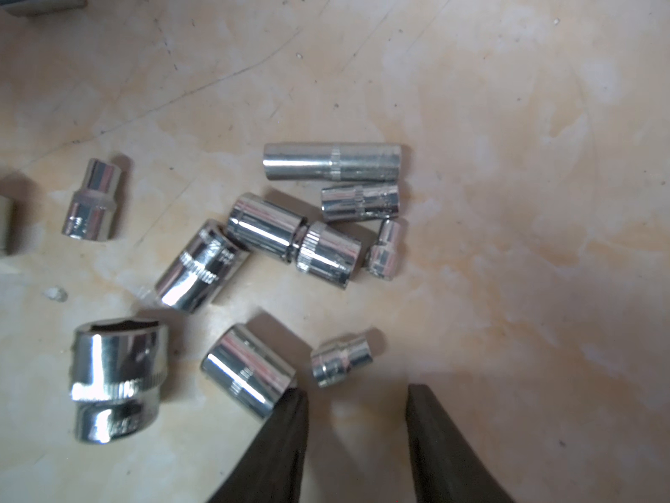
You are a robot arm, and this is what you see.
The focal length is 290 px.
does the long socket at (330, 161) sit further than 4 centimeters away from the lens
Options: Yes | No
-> Yes
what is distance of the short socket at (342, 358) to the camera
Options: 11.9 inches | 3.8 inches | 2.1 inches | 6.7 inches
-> 3.8 inches
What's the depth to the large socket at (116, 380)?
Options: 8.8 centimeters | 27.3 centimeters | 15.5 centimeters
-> 8.8 centimeters
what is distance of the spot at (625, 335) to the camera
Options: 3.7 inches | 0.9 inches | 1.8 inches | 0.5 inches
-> 3.7 inches
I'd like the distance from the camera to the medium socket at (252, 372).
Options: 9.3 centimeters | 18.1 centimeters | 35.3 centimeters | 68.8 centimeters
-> 9.3 centimeters
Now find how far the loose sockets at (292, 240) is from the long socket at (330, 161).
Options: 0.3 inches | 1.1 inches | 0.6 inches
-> 1.1 inches
